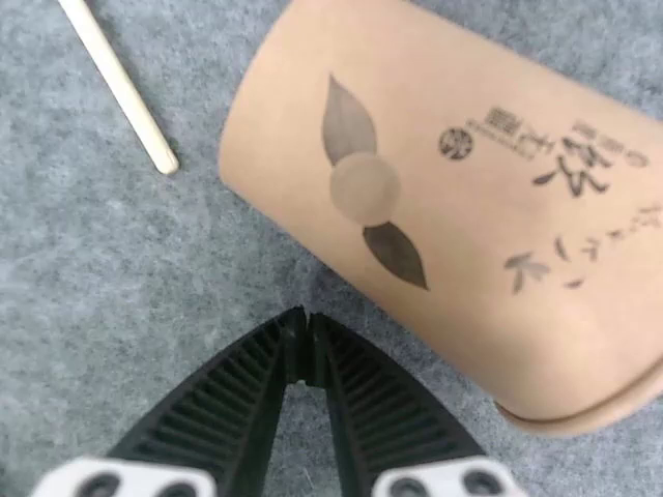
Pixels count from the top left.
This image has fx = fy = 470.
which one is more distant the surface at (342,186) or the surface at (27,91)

The surface at (27,91).

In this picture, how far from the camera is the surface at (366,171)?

Roughly 3.2 inches.

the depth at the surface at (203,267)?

Roughly 5.1 inches.

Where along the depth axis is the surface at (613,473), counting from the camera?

Roughly 5.8 inches.

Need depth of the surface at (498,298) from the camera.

Roughly 3.2 inches.

